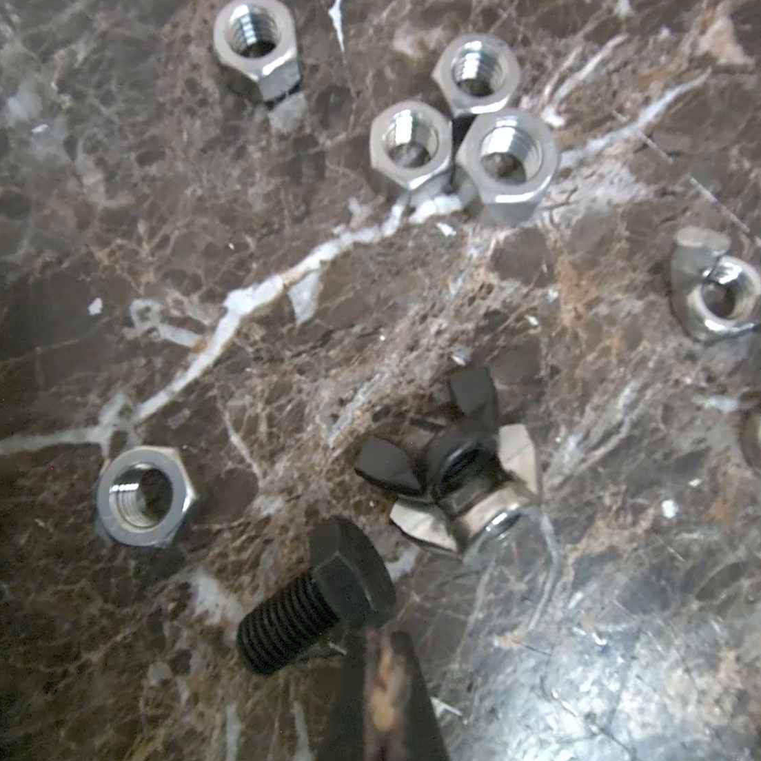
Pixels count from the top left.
<question>Which way should a wrist camera swing, right or left, to re-center its view from the silver nut at x=254, y=23 to the stray nut at x=409, y=129?</question>
<answer>Right.</answer>
<question>After turning this image a quarter turn counterclockwise, is the silver nut at x=254, y=23 below or above the stray nut at x=409, y=129?</question>
<answer>Below.</answer>
